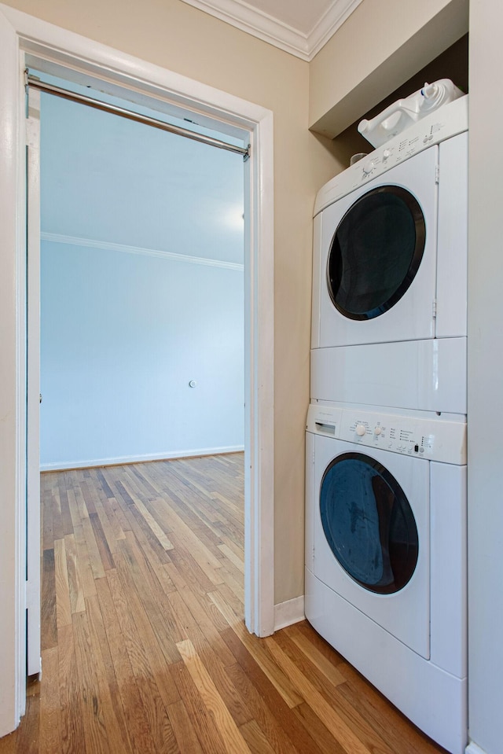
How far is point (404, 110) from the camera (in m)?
1.119
